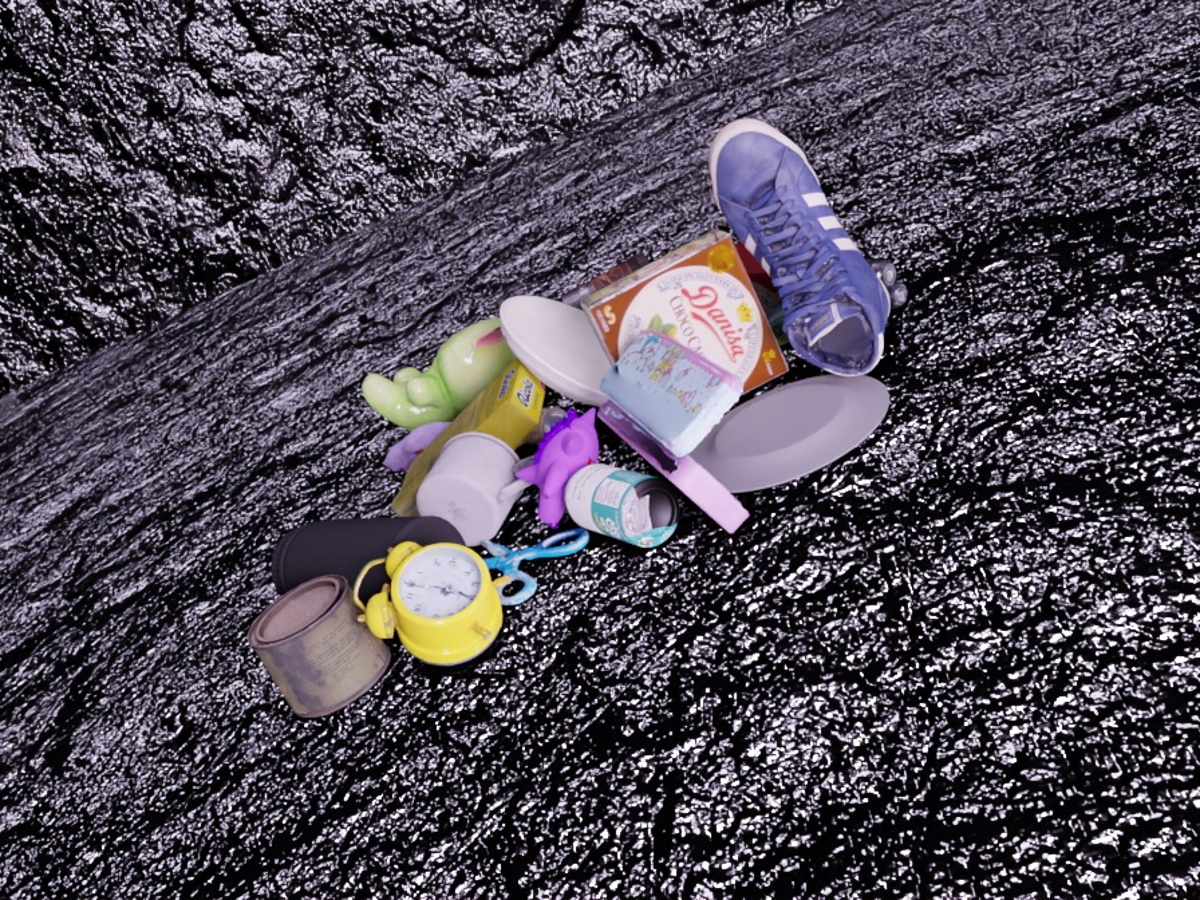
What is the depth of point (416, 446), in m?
1.307
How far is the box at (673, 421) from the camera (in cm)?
98.2
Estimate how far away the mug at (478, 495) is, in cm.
110.6
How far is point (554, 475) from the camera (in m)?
1.023
